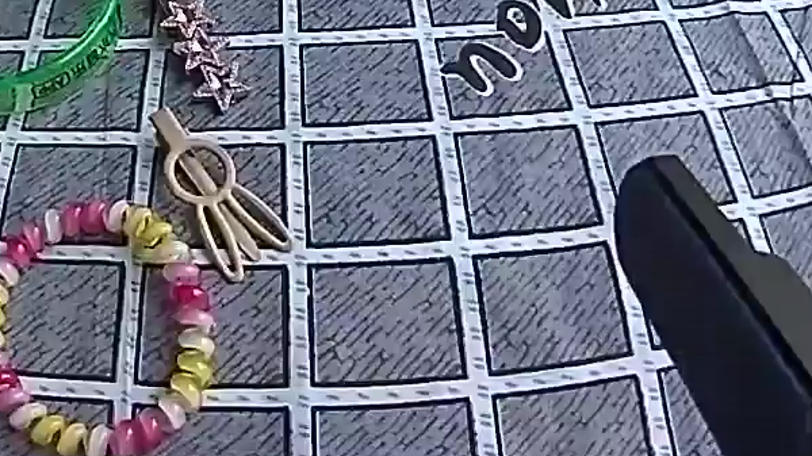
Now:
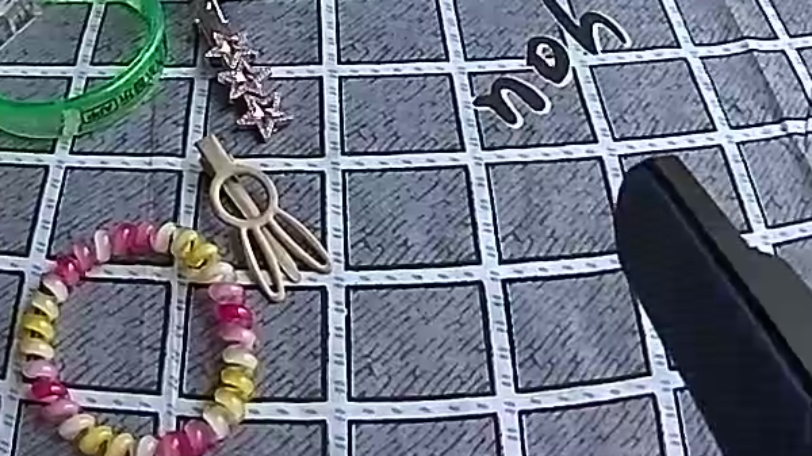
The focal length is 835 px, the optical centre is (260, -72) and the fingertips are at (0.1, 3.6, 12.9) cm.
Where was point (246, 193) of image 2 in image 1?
[202, 168]
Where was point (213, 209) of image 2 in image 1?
[168, 185]
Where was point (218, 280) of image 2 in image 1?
[174, 260]
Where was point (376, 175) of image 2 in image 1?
[339, 147]
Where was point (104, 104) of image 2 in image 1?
[56, 78]
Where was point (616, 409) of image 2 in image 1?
[596, 391]
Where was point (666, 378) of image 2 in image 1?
[649, 357]
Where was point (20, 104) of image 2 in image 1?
out of view
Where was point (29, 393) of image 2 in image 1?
out of view
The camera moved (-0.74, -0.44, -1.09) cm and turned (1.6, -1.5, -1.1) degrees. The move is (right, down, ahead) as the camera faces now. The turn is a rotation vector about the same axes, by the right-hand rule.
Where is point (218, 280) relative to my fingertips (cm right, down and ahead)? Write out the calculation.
Same point in image 1: (174, 260)
Lens distortion: too large to triangulate
Depth by eye ≈ 20.8 cm
Right of the camera ≈ -1.1 cm
Down from the camera ≈ 9.4 cm
Offset = (right, down, depth) − fingertips = (-1.1, 9.4, 20.8) − (0.1, 3.6, 12.9) = (-1.2, 5.8, 7.9) cm
Between the fingers? no
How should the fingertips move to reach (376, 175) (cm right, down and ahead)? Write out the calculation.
Same point in image 1: (339, 147)
Lens distortion: too large to triangulate
Depth by eye ≈ 23.9 cm
Right of the camera ≈ 3.5 cm
Down from the camera ≈ 7.3 cm
Offset = (right, down, depth) − fingertips = (3.5, 7.3, 23.9) − (0.1, 3.6, 12.9) = (3.4, 3.7, 11.0) cm
Between the fingers? no
